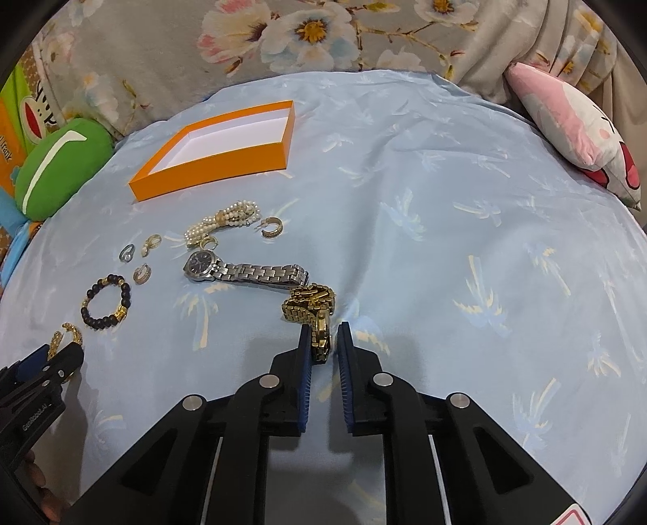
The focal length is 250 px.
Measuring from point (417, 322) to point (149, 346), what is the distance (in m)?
0.17

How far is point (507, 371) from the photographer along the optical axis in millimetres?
102

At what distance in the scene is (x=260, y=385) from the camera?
2.93 inches

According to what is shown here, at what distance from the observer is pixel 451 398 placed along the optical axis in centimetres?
6.7

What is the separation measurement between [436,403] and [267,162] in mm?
250

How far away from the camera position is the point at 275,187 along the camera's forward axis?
22.4 centimetres

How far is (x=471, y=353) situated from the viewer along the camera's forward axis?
11.2cm

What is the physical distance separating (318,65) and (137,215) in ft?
1.66

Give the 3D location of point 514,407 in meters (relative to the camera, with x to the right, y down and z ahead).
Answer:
(0.099, 0.071, 0.089)

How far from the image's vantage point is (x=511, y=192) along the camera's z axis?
205 millimetres

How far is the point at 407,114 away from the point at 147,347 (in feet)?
1.45

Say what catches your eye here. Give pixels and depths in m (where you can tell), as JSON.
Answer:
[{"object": "silver watch", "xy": [246, 270], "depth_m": 0.153}, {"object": "gold watch", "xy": [316, 313], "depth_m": 0.127}, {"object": "pearl bracelet", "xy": [222, 222]}, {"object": "blue palm-print sheet", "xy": [485, 242], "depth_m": 0.160}]

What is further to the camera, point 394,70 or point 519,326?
point 394,70

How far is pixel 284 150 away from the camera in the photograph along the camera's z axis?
0.23 m

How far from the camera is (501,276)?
0.461ft

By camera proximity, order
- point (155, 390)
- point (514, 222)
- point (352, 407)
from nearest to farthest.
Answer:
1. point (352, 407)
2. point (155, 390)
3. point (514, 222)

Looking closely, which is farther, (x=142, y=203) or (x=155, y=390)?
(x=142, y=203)

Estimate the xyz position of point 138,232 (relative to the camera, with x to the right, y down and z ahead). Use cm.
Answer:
(-19.4, -4.1, 20.6)
